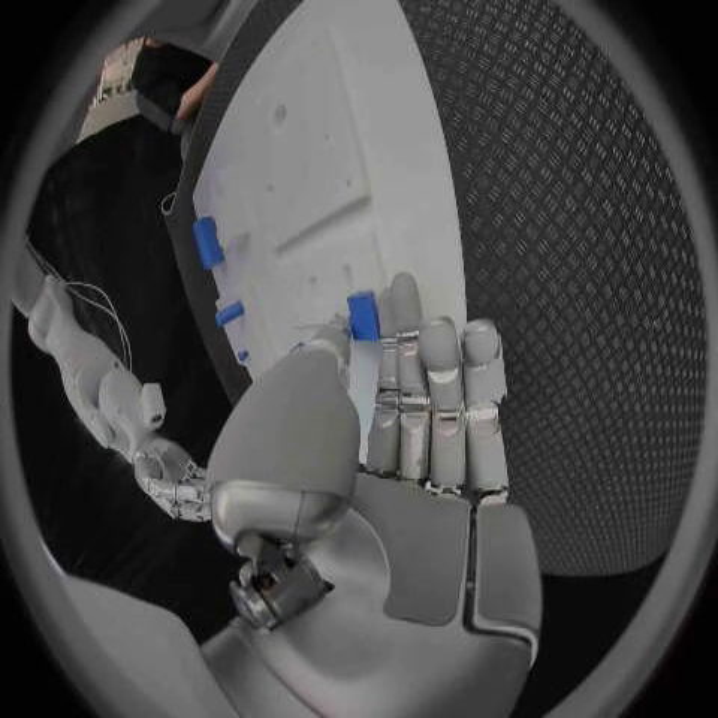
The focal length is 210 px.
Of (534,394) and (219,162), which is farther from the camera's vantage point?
(219,162)

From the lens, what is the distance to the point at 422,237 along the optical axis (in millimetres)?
109

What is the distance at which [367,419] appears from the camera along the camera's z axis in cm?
20.0

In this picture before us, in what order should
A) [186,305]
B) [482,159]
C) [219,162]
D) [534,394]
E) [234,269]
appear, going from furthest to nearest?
[186,305] → [234,269] → [219,162] → [534,394] → [482,159]

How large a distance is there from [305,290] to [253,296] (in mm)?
104

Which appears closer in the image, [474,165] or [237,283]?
[474,165]

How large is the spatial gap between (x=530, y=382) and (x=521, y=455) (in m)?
0.058

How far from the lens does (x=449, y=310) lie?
11.9cm

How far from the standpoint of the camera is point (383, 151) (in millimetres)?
96

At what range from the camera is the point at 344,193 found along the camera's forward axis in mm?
114

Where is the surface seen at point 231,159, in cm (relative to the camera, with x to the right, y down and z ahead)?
(-14.1, -17.1, 14.9)

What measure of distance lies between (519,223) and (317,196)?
129mm

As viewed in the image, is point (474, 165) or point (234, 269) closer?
point (474, 165)

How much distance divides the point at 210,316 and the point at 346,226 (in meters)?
0.460

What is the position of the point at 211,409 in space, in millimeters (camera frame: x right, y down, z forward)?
(-598, 160, 666)

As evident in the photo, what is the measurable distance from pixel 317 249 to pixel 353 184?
5.3cm

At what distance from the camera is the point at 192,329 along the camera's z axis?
21.67 inches

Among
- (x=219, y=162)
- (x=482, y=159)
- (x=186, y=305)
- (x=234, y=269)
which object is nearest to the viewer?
(x=482, y=159)

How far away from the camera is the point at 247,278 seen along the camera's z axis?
225 mm

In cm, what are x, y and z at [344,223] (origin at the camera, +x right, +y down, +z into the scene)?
(-1.2, -7.5, 12.9)

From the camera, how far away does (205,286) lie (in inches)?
13.89

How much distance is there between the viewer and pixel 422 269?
0.118 m

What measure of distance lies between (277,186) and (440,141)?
128 mm
